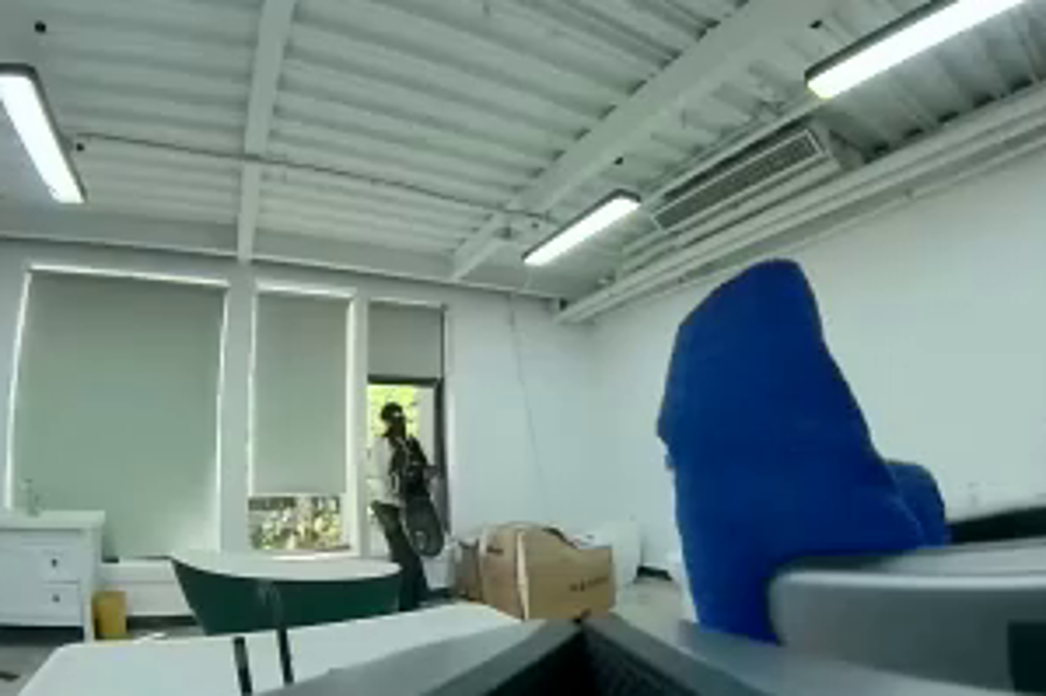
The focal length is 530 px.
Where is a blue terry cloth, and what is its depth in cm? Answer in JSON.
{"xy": [778, 473], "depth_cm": 12.8}
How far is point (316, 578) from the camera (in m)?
2.48
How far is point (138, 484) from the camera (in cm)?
313.7
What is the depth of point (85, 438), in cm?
295.4
